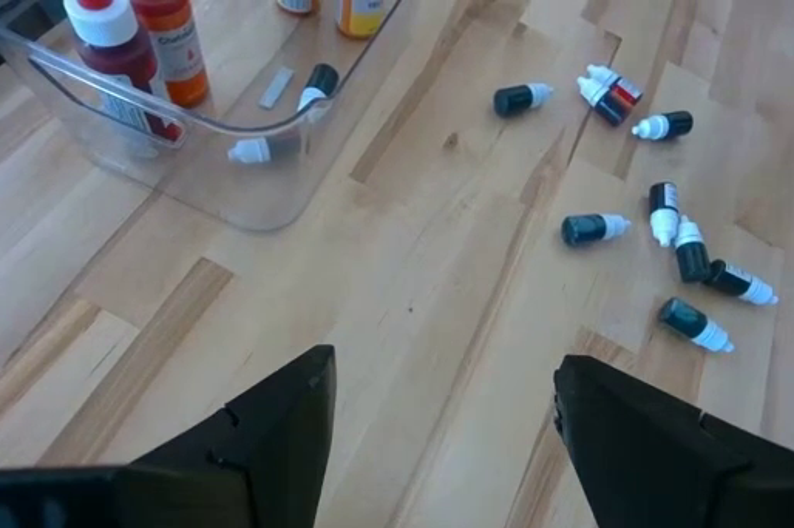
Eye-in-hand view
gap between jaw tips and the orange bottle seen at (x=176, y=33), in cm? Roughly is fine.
27 cm

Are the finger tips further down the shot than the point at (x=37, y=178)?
yes

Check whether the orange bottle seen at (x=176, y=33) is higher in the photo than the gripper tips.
yes

